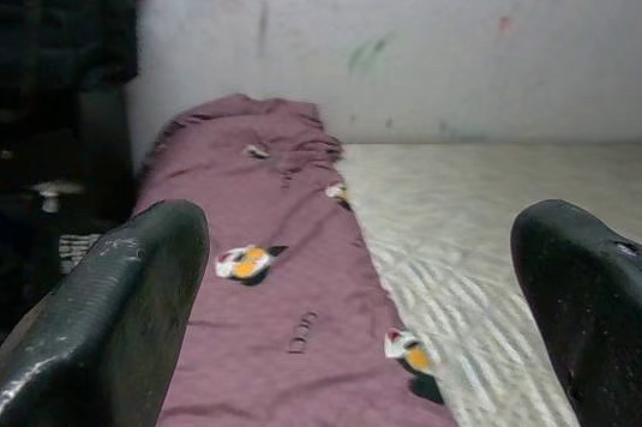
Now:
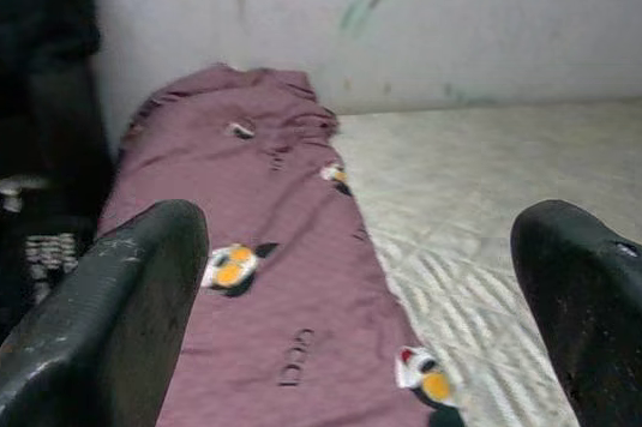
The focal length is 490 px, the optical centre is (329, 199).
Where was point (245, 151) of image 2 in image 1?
[260, 169]
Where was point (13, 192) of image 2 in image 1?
[52, 195]
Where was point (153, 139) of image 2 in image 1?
[177, 155]
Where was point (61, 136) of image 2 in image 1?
[99, 147]
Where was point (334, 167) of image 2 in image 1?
[337, 187]
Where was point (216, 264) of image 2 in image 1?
[235, 260]
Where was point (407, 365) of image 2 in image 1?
[394, 342]
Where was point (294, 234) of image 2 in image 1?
[302, 239]
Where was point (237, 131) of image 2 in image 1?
[252, 152]
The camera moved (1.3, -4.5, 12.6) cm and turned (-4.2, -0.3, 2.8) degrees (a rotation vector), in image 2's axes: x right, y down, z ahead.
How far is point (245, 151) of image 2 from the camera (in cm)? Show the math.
In image 1: (260, 169)
Lens distortion: small
Without the rotation = (260, 169) rotated by (4.2, 0.3, -2.8) degrees = (260, 136)
Shift in x = 260 - 245 = 15 px
Pixels from centre = 260 - 329 = -69 px
Depth = (focal length * move right - pixels from centre * move ahead) / shift = (490 * 1.3 - (-69) * 12.6) / 15 = (637 - (-869.4)) / 15 = 1506.4 / 15 = 100.4 cm
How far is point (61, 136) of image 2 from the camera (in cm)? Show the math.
In image 1: (99, 147)
Lens distortion: small
Without the rotation = (99, 147) rotated by (4.2, 0.3, -2.8) degrees = (97, 122)
Shift in x = 97 - 61 = 36 px
Pixels from centre = 97 - 329 = -232 px
Depth = (focal length * move right - pixels from centre * move ahead) / shift = (490 * 1.3 - (-232) * 12.6) / 36 = (637 - (-2923.2)) / 36 = 3560.2 / 36 = 98.9 cm
